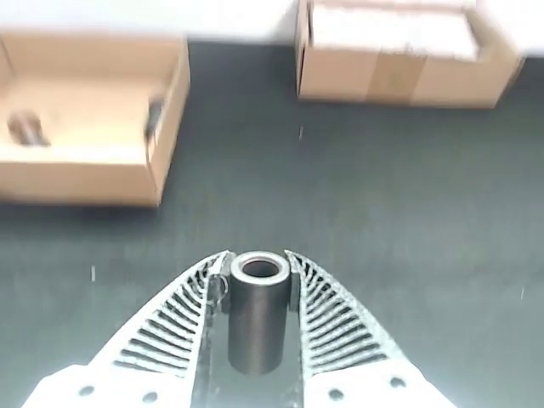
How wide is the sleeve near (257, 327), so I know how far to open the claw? That'd be about 19 millimetres.
